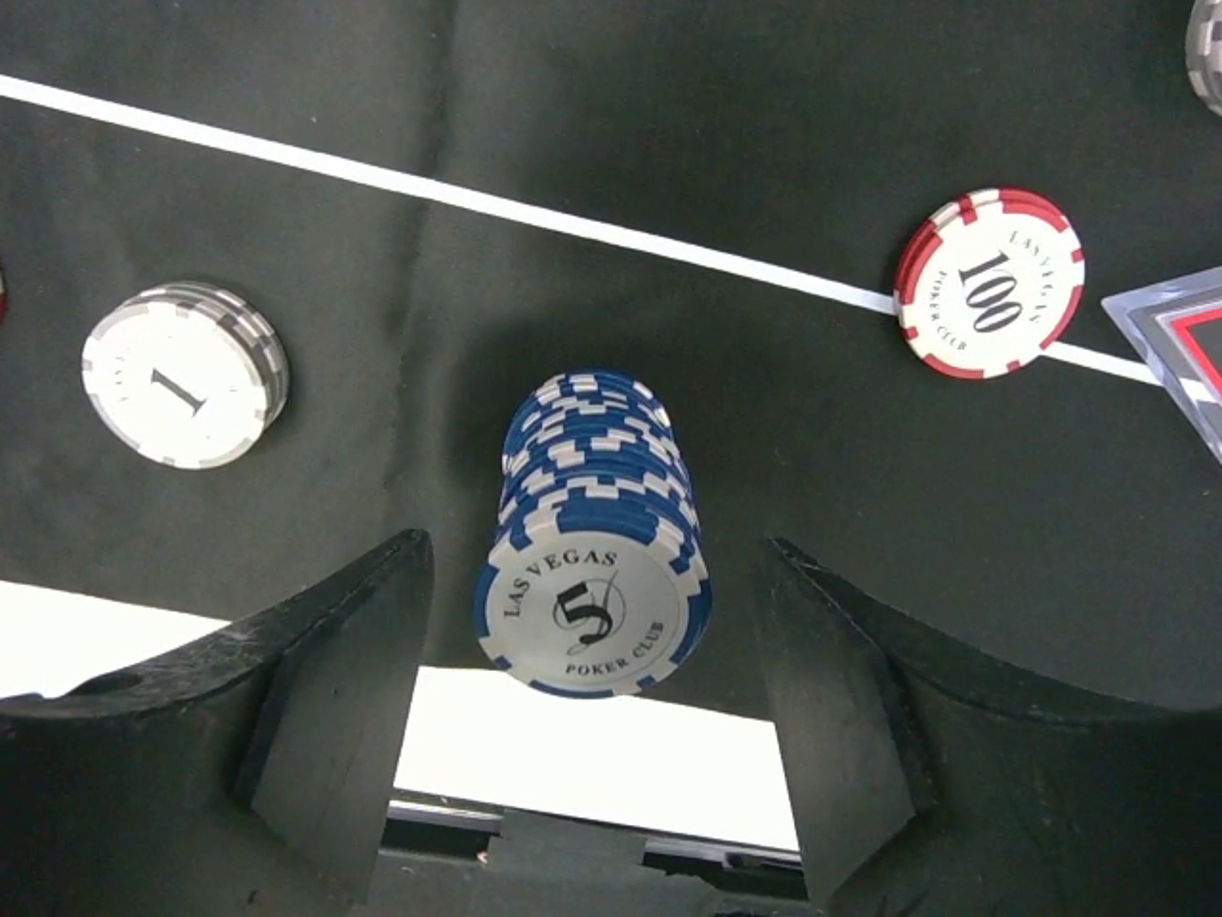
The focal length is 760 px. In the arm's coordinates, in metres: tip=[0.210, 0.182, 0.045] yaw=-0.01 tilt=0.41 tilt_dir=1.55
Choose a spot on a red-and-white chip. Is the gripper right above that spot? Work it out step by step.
Red-and-white chip: at (990, 277)
Spot straight below the gripper: (592, 550)
Offset right in the image ≈ 0.087 m
Offset up in the image ≈ 0.046 m
Image right, in the arm's axes = (cos(yaw), sin(yaw)) = (cos(-0.01), sin(-0.01)) = (1.000, -0.010)
Image up, in the arm's axes = (-sin(yaw), cos(yaw)) = (0.010, 1.000)
Move = offset right × image right + offset up × image up = 0.087 × (1.000, -0.010) + 0.046 × (0.010, 1.000) = (0.087, 0.045) m
Target = tip + move = (0.210, 0.182) + (0.087, 0.045) = (0.297, 0.227) m
Distance to move = √(0.087² + 0.045²) = 0.098 m
Lined up (within 0.02 m)? 0.098 ≥ 0.02, so no
